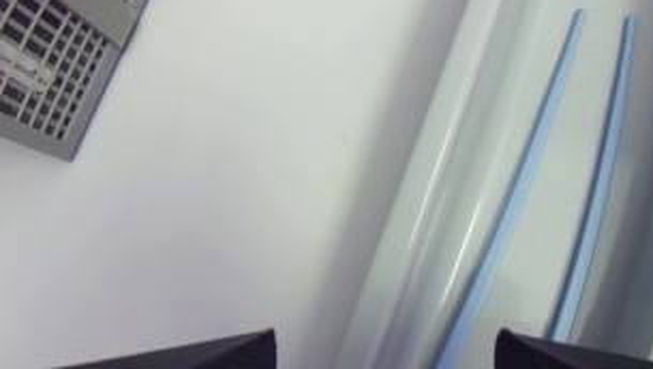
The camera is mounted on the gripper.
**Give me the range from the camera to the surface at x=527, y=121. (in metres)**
0.169 metres.

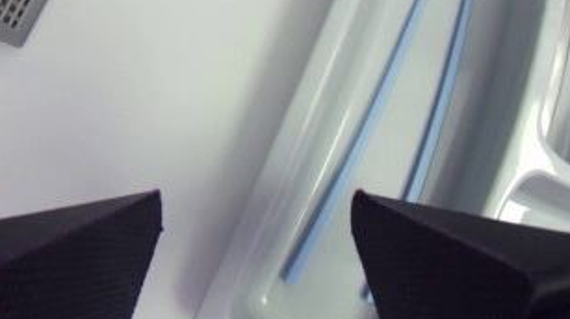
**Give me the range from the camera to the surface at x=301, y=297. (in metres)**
0.188 metres.

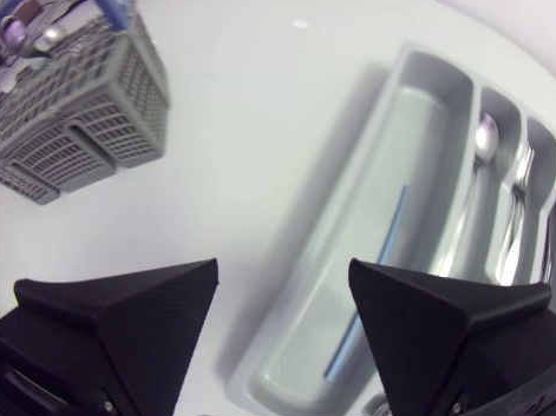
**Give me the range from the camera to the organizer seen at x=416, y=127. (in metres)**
0.241 metres.

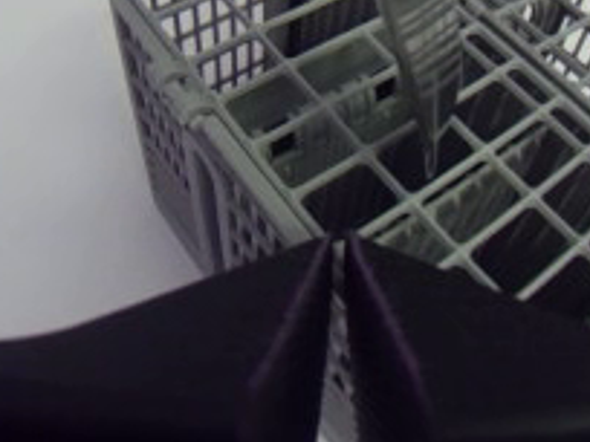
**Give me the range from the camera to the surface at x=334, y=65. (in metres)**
0.143 metres.

